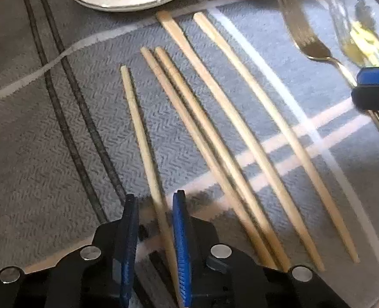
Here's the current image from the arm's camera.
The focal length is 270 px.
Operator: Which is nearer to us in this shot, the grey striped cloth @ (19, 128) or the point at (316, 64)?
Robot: The grey striped cloth @ (19, 128)
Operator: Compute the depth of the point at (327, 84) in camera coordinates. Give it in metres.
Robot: 0.165 m
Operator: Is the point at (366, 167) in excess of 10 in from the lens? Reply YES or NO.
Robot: NO
